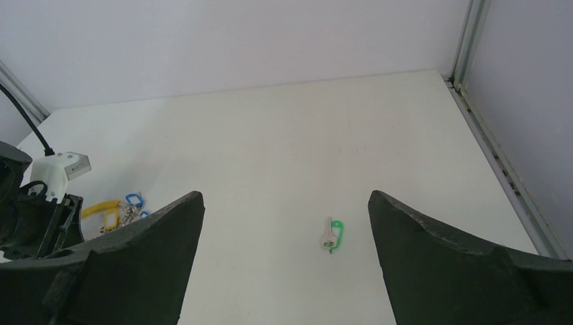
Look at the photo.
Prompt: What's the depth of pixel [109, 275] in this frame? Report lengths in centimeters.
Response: The range from the camera to pixel [109, 275] is 7.0 cm.

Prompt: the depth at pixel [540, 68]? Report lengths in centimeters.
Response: In this image, the depth of pixel [540, 68] is roughly 43.9 cm.

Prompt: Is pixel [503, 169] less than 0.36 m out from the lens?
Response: No

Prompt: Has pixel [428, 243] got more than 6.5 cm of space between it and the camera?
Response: Yes

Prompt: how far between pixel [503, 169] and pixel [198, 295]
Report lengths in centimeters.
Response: The distance of pixel [503, 169] from pixel [198, 295] is about 55.4 cm.

